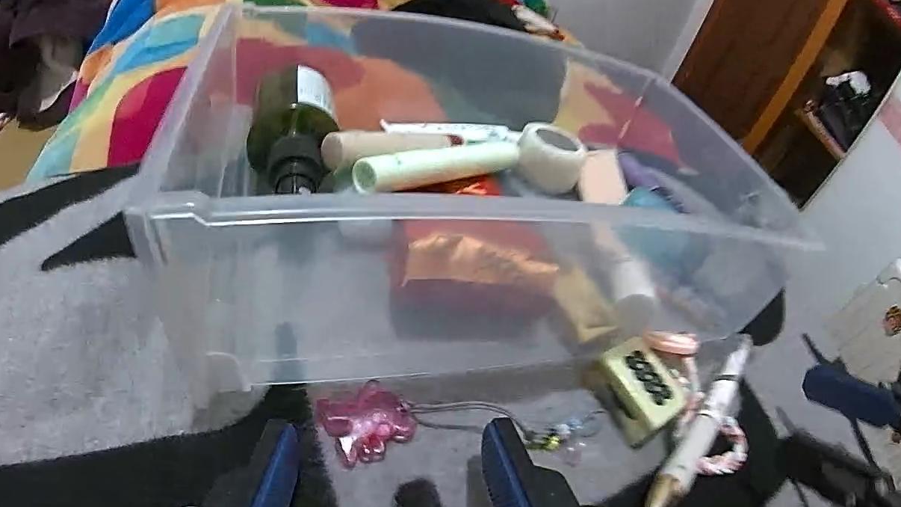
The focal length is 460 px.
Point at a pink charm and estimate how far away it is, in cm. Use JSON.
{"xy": [366, 427], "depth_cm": 13.3}
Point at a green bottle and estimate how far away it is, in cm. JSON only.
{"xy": [288, 120], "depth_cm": 16.9}
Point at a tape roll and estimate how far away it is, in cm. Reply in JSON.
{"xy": [553, 158], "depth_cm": 21.8}
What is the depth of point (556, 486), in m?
0.09
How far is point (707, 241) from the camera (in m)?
0.12
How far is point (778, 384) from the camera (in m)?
0.18
